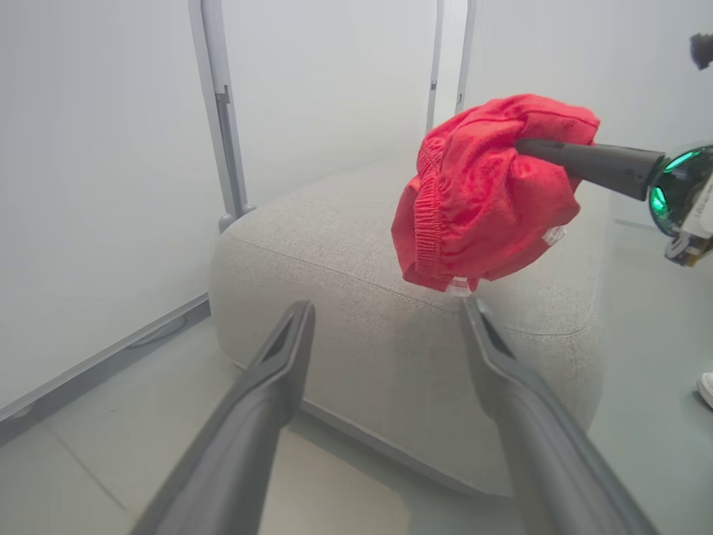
Question: Depth-wise, how much farther is point column 191, row 242 than point column 122, row 46 (centimetres)?
Answer: 22.6

Question: What is the Euclidean distance between point column 542, row 67 and point column 24, row 111 (centimetres)?
Answer: 126.1

Question: Report the depth difference of point column 542, row 67 with respect to point column 99, row 428. Give it in centimetres.
Answer: 44.4

Question: Order point column 523, row 336 and point column 24, row 111 by distance to the camera: which is closest?
Answer: point column 523, row 336

Question: Tell me the distance from the camera to point column 483, row 237. Give it in centimetres.
Answer: 20.4

Question: How much is the distance from point column 483, row 237 to point column 191, row 242 (centimetres)?
Answer: 72.3

